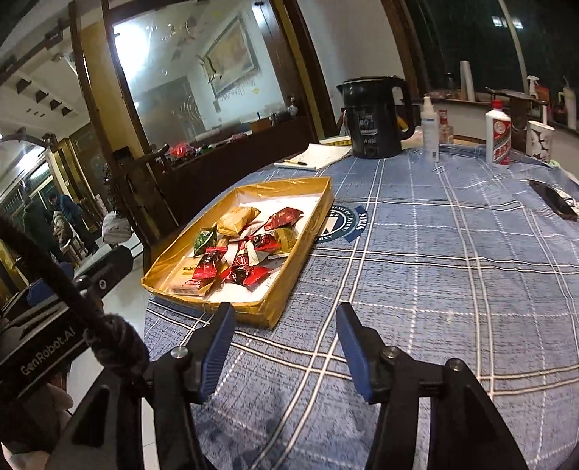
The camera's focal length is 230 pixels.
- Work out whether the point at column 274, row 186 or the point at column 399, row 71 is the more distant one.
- The point at column 399, row 71, by depth.
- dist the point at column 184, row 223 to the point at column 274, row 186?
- 111.3 centimetres or so.
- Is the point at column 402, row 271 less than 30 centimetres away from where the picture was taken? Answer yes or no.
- yes
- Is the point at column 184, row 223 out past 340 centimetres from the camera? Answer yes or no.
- no
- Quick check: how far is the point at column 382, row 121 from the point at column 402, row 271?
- Straight line: 47.7 centimetres.
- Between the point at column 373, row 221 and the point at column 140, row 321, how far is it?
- Approximately 170.5 centimetres.
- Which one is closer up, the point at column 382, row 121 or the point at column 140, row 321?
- I'd say the point at column 382, row 121.
